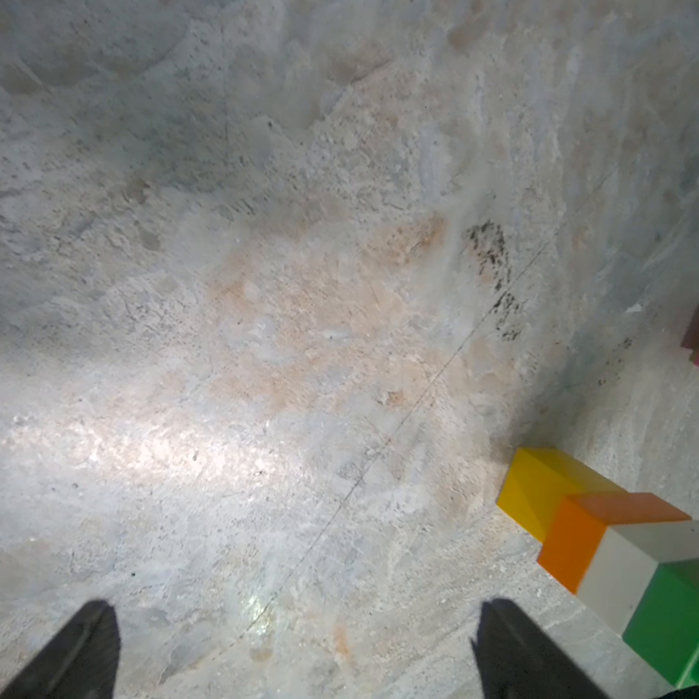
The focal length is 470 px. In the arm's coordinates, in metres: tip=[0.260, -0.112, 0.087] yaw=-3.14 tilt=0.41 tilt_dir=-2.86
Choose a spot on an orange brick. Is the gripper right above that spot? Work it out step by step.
Orange brick: at (586, 512)
Where the gripper would land: (208, 427)
Gap right in the picture ≈ 0.139 m
Gap up in the picture ≈ -0.042 m
Picture right, in the arm's axes = (cos(yaw), sin(yaw)) = (cos(-3.14), sin(-3.14)) = (-1.000, -0.002)
Picture up, in the arm's axes = (-sin(yaw), cos(yaw)) = (0.002, -1.000)
Move = gap right × picture right + gap up × picture up = 0.139 × (-1.000, -0.002) + (-0.042) × (0.002, -1.000) = (-0.139, 0.042) m
Target = tip + move = (0.260, -0.112) + (-0.139, 0.042) = (0.121, -0.070) m
Distance to move = √((-0.139)² + 0.042²) = 0.145 m
Lined up (within 0.02 m)? 0.145 ≥ 0.02, so no
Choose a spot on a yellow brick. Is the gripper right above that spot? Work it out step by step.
Yellow brick: at (544, 477)
Where the gripper would land: (208, 427)
Gap right in the picture ≈ 0.151 m
Gap up in the picture ≈ -0.048 m
Picture right, in the arm's axes = (cos(yaw), sin(yaw)) = (cos(-3.14), sin(-3.14)) = (-1.000, -0.002)
Picture up, in the arm's axes = (-sin(yaw), cos(yaw)) = (0.002, -1.000)
Move = gap right × picture right + gap up × picture up = 0.151 × (-1.000, -0.002) + (-0.048) × (0.002, -1.000) = (-0.151, 0.048) m
Target = tip + move = (0.260, -0.112) + (-0.151, 0.048) = (0.109, -0.064) m
Distance to move = √((-0.151)² + 0.048²) = 0.158 m
Lined up (within 0.02 m)? 0.158 ≥ 0.02, so no
